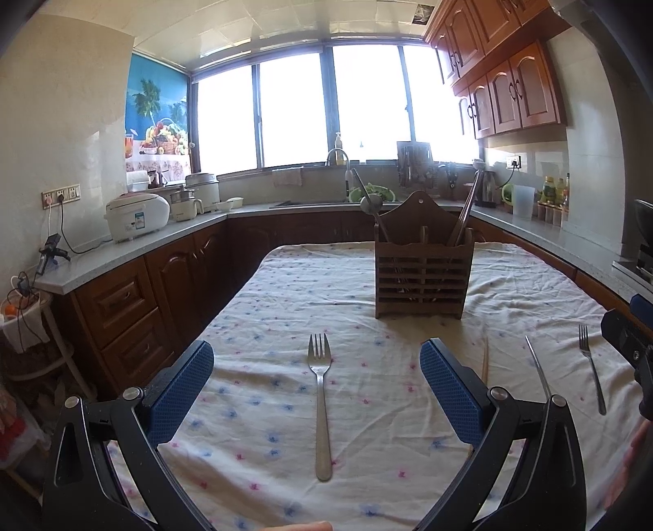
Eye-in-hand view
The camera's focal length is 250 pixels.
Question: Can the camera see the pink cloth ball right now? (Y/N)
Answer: N

Question: is there a fork here
(Y/N)
Answer: Y

Question: Point to the table, then give the depth in millimetres.
Answer: [286, 278], 554 millimetres

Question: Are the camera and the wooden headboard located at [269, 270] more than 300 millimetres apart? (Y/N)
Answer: Not in frame

